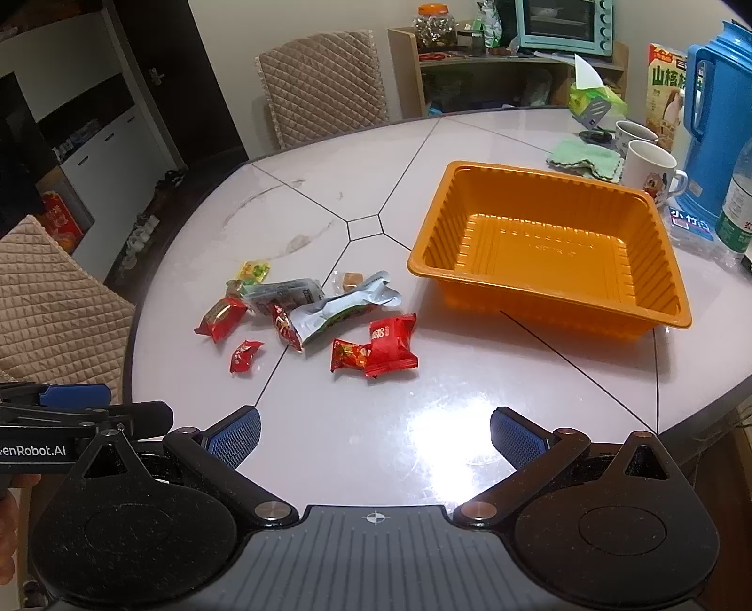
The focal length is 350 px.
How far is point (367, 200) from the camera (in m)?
0.498
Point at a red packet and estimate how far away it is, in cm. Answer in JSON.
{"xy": [390, 353], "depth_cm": 30.5}
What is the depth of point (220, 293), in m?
0.435
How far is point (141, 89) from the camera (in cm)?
197.1
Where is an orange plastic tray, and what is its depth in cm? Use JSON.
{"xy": [552, 246], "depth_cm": 37.6}
